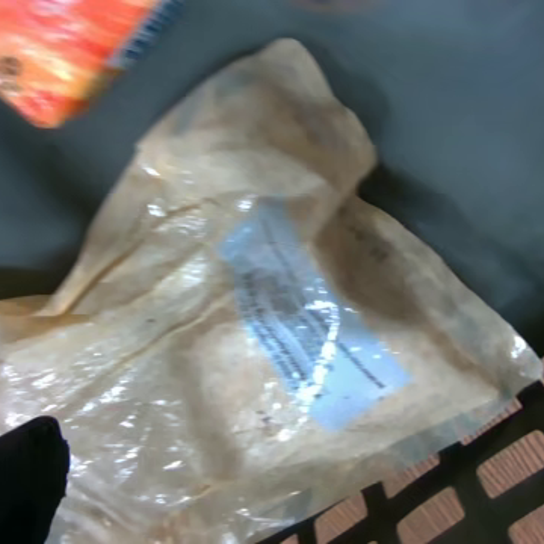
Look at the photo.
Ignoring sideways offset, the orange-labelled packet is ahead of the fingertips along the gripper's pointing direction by 77 mm.
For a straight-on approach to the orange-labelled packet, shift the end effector 73 mm left and 69 mm up.
